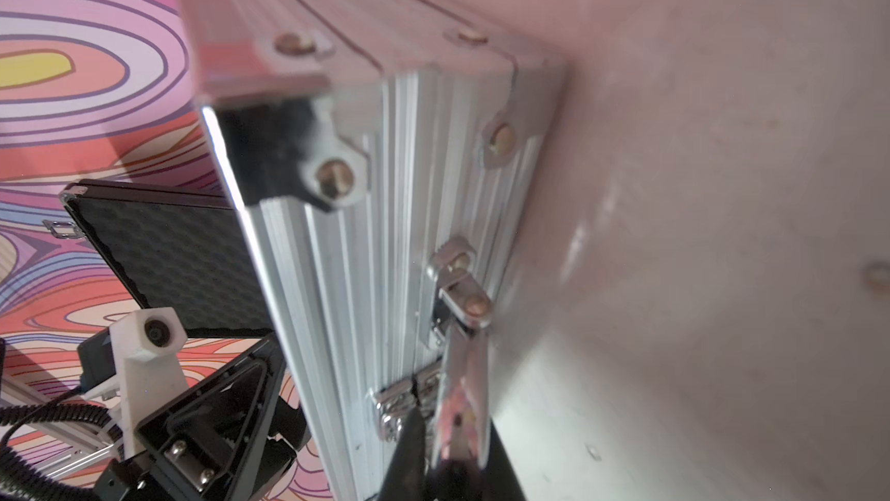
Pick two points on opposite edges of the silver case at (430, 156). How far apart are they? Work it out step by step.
Physical span: about 6.7 cm
Edges: (240, 223), (552, 114)
Apparent span = sqrt((552 - 240)^2 + (223 - 114)^2) = 330 px
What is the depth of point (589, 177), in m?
0.079
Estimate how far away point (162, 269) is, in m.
0.475
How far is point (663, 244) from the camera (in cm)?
6.9
